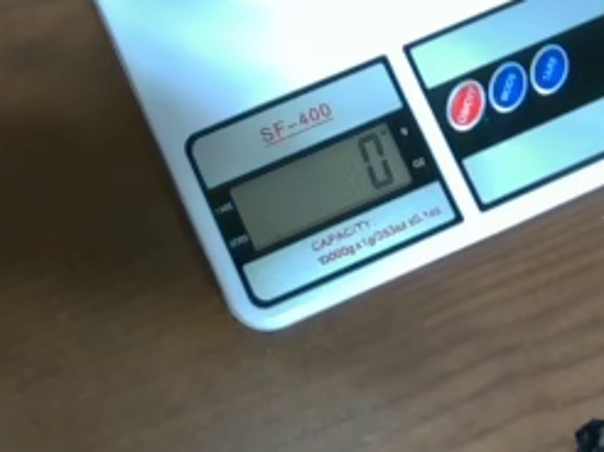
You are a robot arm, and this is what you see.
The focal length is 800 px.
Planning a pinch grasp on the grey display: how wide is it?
The physical width of the grey display comes out to 0.8 in.
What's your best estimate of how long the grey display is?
The real-world length of the grey display comes to approximately 2.0 in.
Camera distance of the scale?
The distance from the camera to the scale comes out to 9.5 in.
